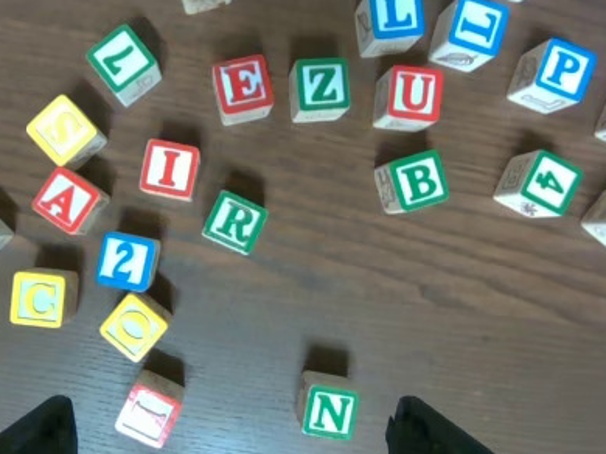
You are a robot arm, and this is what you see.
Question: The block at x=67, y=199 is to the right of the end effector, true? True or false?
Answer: False.

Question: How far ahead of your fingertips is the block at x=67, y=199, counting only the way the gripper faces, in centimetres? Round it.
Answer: 20 centimetres.

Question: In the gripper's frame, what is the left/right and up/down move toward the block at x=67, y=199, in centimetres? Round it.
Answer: Left 9 centimetres, down 3 centimetres.

